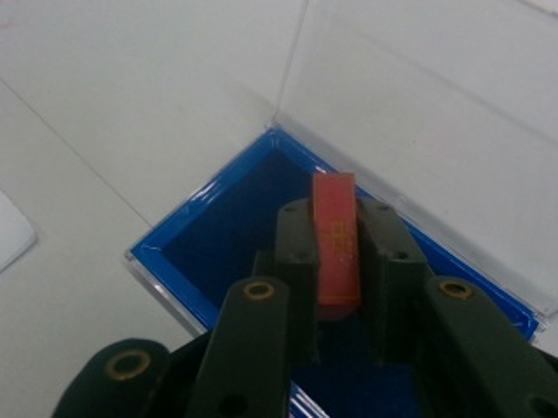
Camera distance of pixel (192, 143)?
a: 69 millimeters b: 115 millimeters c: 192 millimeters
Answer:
c
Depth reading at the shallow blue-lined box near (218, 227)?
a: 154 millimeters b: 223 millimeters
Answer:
a
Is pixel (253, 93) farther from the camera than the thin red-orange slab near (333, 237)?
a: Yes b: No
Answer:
a
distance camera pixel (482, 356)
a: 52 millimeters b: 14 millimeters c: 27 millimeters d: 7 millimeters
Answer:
a
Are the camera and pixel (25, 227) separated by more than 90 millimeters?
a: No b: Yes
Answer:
b
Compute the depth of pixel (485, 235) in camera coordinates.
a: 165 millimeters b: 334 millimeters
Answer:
a
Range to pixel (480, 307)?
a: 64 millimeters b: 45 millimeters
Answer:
a
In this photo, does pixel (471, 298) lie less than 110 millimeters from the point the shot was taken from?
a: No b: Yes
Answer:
b
